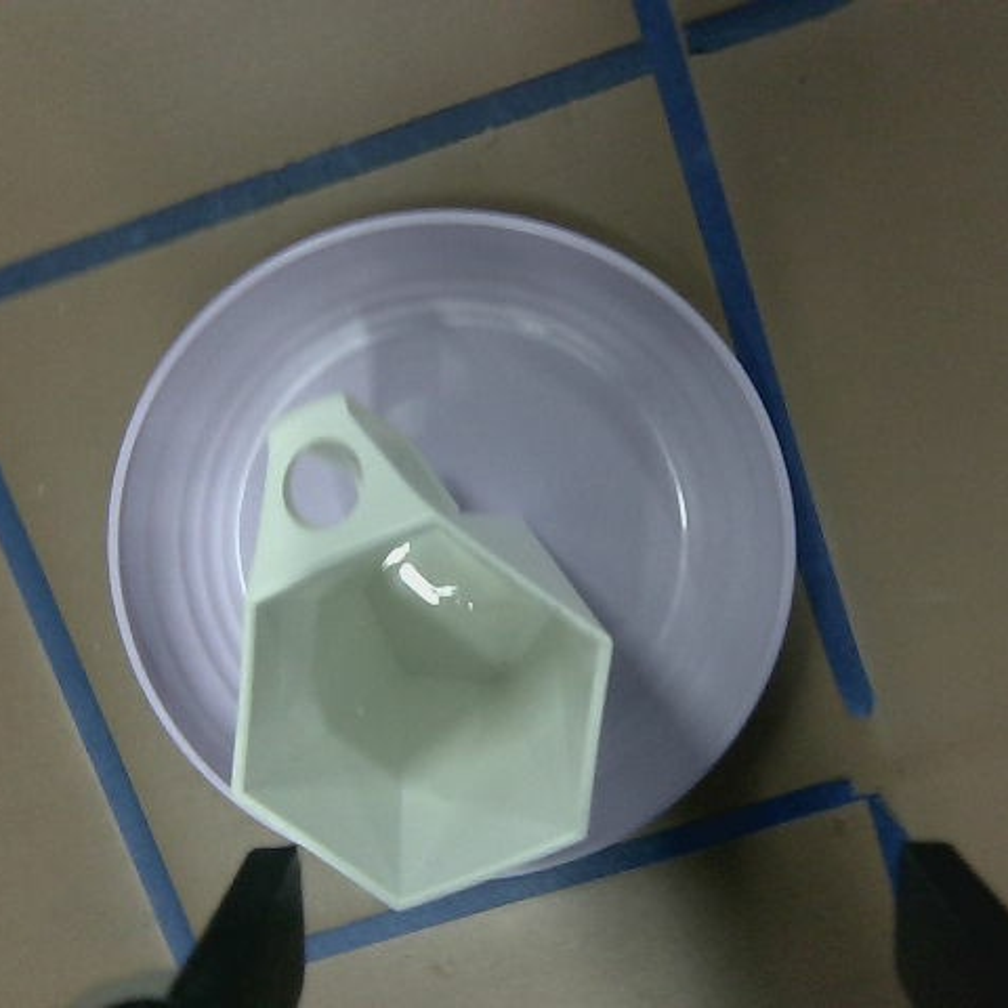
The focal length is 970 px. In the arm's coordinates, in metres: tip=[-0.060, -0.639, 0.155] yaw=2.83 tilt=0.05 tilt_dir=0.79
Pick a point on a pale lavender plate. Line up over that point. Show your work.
Pale lavender plate: pixel (694, 418)
Going straight down, the gripper lands at: (590, 731)
Offset right in the image ≈ 0.034 m
Offset up in the image ≈ 0.064 m
Image right, in the arm's axes = (cos(yaw), sin(yaw)) = (cos(2.83), sin(2.83)) = (-0.952, 0.307)
Image up, in the arm's axes = (-sin(yaw), cos(yaw)) = (-0.307, -0.952)
Move = offset right * image right + offset up * image up = 0.034 * (-0.952, 0.307) + 0.064 * (-0.307, -0.952) = (-0.052, -0.050) m
Target = tip + move = (-0.060, -0.639) + (-0.052, -0.050) = (-0.112, -0.689) m
Distance to move = sqrt((-0.052)^2 + (-0.050)^2) = 0.072 m
Already lined up (within 0.02 m)? 0.072 >= 0.02, so no
